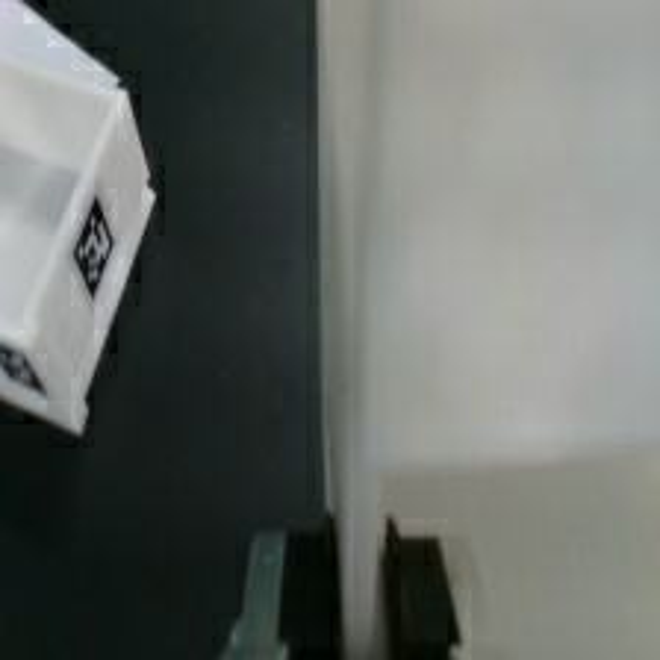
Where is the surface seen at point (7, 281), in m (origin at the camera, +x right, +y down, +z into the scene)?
(-0.170, -0.013, 0.241)

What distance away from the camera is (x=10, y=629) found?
7.48 inches

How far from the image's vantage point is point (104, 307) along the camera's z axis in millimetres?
225

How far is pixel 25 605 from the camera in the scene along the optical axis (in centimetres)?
19.3

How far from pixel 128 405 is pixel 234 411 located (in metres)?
0.051

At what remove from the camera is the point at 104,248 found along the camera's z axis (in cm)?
22.1

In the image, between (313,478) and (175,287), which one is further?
(175,287)

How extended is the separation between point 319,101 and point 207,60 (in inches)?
2.96

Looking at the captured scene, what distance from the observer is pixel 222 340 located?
0.230 metres

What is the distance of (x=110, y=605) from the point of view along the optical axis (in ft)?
0.629

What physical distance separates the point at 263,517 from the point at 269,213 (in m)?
0.097

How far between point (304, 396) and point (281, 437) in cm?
1.6

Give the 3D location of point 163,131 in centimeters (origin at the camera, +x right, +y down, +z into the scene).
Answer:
(-10.1, -6.5, 27.7)

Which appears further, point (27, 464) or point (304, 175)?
point (304, 175)

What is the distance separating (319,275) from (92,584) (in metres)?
0.128

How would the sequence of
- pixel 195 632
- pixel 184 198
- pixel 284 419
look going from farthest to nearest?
1. pixel 184 198
2. pixel 284 419
3. pixel 195 632

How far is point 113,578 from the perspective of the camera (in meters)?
0.195

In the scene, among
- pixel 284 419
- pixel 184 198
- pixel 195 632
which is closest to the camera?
pixel 195 632

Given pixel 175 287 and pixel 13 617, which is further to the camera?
pixel 175 287

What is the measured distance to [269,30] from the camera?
0.303 meters

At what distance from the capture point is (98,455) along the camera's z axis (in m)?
0.213

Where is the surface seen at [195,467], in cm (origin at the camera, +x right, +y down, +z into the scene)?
(-6.2, 3.6, 20.9)

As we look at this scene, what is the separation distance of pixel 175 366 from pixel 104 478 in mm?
41
